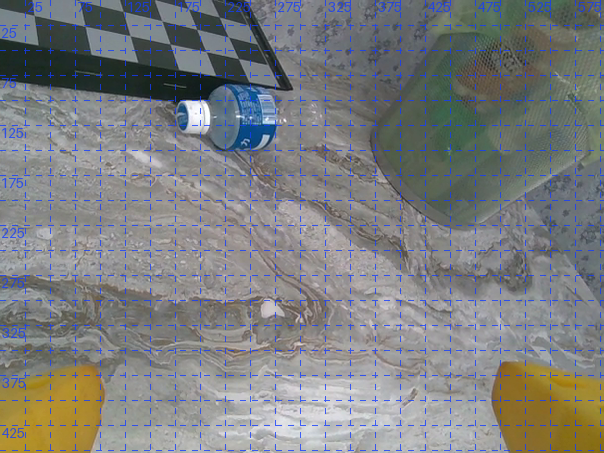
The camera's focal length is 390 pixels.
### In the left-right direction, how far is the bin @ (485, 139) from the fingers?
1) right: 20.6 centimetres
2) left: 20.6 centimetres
1

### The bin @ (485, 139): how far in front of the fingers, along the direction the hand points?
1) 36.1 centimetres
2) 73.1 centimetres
1

